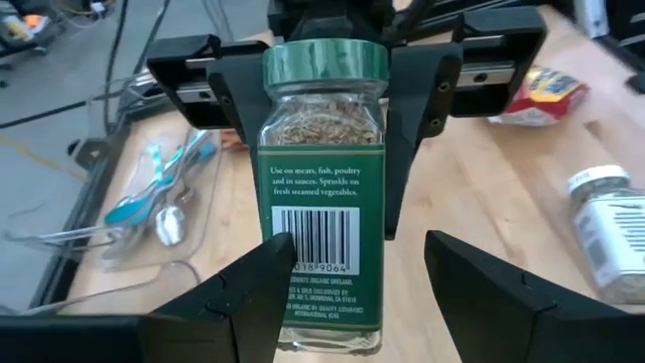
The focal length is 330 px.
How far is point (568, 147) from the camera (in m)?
0.35
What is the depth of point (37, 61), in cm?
303.9
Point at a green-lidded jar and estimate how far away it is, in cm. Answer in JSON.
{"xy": [320, 146], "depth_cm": 10.5}
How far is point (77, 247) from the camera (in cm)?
41.6
